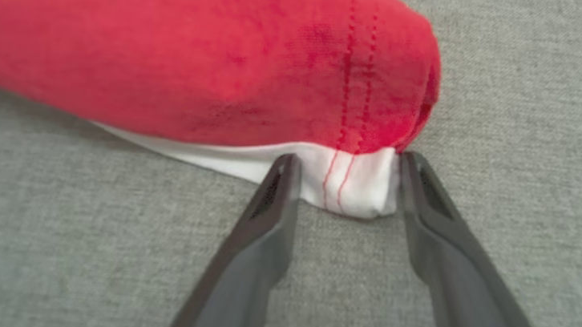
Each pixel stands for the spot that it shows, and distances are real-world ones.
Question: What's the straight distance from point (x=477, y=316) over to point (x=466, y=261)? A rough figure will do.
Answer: 10mm

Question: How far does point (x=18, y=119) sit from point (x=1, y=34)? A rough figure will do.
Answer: 22mm

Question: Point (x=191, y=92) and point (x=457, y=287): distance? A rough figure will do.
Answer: 75mm

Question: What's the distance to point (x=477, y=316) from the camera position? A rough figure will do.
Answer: 62mm

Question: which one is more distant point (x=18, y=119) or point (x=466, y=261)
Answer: point (x=18, y=119)

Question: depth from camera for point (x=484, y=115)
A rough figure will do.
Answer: 108mm

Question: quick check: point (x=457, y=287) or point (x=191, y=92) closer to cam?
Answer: point (x=457, y=287)

